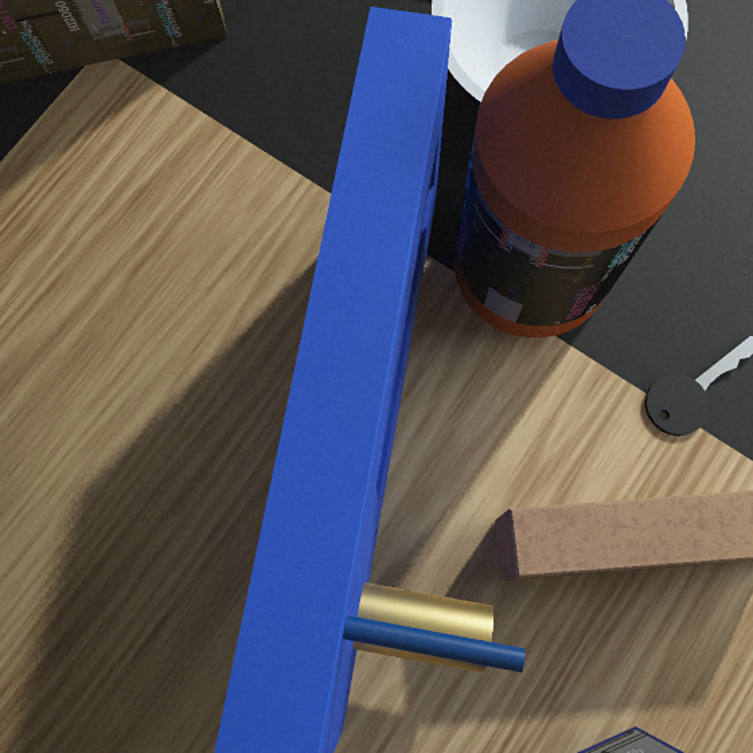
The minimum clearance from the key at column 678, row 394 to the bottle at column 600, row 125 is 3.6 cm.
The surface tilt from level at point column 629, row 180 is 56 degrees.
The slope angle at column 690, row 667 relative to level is 0 degrees.
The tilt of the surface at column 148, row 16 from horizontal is 90 degrees.
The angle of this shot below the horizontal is 75 degrees.
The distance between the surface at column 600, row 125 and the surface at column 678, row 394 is 14.3 cm.
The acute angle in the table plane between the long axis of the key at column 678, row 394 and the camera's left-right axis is 46 degrees.
